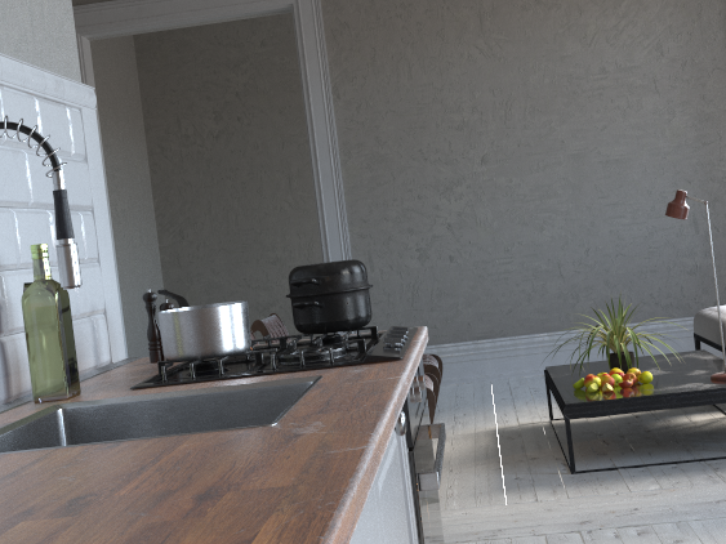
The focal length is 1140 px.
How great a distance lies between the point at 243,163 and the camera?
34.2 feet

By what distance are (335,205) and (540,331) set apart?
167cm

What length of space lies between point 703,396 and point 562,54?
12.1 ft

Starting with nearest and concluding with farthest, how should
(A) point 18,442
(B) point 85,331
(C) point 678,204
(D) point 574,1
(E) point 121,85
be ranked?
(A) point 18,442
(B) point 85,331
(C) point 678,204
(D) point 574,1
(E) point 121,85

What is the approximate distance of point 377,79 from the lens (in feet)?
26.1

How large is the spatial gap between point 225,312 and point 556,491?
2697mm

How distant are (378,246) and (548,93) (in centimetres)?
158

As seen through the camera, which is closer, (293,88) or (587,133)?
(587,133)

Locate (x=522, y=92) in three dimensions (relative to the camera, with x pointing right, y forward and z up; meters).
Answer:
(1.10, 7.85, 1.24)

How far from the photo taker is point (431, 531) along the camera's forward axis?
7.31ft

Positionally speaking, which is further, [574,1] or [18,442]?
[574,1]

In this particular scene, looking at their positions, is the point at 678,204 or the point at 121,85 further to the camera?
the point at 121,85

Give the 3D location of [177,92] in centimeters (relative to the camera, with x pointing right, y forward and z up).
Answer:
(-171, 1046, 165)

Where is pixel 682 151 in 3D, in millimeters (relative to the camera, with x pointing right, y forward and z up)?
(2177, 7761, 822)

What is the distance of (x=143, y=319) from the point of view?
32.2ft

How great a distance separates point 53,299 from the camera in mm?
2019

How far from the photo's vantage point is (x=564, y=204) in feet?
25.8

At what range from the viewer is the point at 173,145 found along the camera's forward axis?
413 inches

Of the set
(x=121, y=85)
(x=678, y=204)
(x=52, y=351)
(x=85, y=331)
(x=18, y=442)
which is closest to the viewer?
(x=18, y=442)

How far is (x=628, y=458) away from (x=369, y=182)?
3.52 metres

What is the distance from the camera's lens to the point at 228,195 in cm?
1045

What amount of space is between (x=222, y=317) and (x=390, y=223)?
19.2 feet

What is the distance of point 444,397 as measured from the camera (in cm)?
740
